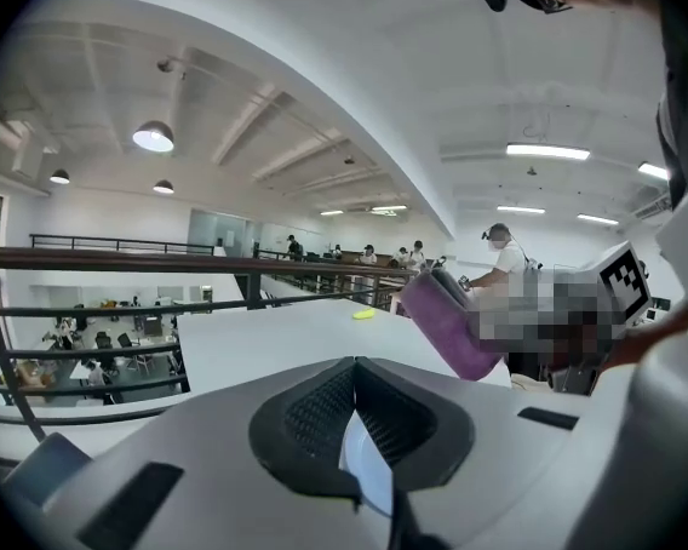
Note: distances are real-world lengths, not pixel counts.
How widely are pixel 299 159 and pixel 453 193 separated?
4343 mm

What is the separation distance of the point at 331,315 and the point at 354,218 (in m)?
6.061

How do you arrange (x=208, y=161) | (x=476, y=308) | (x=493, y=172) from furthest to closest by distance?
(x=208, y=161) → (x=493, y=172) → (x=476, y=308)

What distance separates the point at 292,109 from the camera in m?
2.585

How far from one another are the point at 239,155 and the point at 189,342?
601.4 cm

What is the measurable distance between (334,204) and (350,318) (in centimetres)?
631.6

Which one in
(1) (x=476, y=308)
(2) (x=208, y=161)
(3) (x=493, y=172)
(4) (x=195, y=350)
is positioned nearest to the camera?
(1) (x=476, y=308)

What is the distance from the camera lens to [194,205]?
15.295 feet

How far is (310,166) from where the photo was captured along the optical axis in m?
4.698

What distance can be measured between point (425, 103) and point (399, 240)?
4.263 metres

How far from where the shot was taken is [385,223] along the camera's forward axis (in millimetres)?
6131

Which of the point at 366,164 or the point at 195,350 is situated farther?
the point at 366,164

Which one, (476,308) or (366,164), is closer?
(476,308)

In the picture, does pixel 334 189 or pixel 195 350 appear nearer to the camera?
pixel 195 350

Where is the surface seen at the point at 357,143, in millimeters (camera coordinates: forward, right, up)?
(1492, 123, 1242)

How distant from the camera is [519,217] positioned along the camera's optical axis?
13.289ft

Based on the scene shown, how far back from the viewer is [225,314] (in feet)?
2.342

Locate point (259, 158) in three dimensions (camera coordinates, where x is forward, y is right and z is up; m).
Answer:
(4.530, -2.489, 3.388)

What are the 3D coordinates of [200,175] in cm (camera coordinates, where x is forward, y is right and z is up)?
(452.0, -458.7, 311.5)

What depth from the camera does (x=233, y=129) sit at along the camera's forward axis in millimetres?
3222

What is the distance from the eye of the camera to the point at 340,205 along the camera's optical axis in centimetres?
644.9

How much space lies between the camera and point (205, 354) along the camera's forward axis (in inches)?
16.02

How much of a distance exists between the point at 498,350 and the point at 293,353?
20.17 inches
